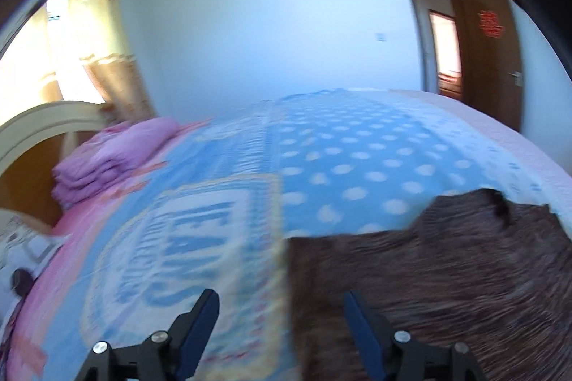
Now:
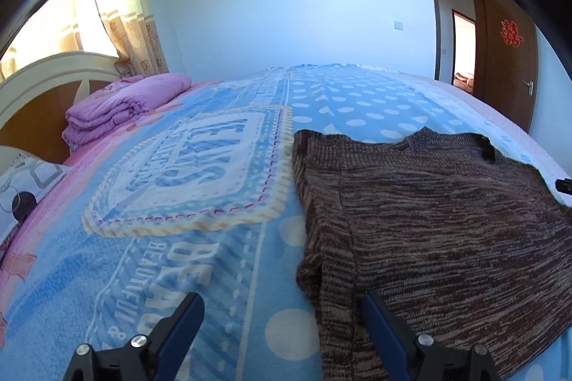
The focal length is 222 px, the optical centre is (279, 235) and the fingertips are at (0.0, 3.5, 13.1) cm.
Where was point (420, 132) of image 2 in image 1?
[431, 207]
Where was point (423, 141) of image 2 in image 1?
[433, 218]
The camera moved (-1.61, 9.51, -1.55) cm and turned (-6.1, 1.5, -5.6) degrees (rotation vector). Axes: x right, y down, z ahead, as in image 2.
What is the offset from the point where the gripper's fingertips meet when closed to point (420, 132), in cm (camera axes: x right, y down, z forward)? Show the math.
Match in image 1: (431, 207)
Lens distortion: too large to triangulate
Estimated depth: about 21.4 cm
Right of the camera: about 17.7 cm
Down from the camera: about -12.9 cm
Offset = (right, down, depth) - fingertips = (17.7, -12.9, 21.4) - (0.0, 3.5, 13.1) = (17.7, -16.4, 8.3) cm
If I closed now, would that point be between the fingertips? no
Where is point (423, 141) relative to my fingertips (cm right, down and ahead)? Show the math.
Match in image 1: (433, 218)
Lens distortion: too large to triangulate
Estimated depth: about 21.3 cm
Right of the camera: about 17.7 cm
Down from the camera: about -11.6 cm
Offset = (right, down, depth) - fingertips = (17.7, -11.6, 21.3) - (0.0, 3.5, 13.1) = (17.7, -15.1, 8.2) cm
If I closed now, would that point be between the fingertips? no
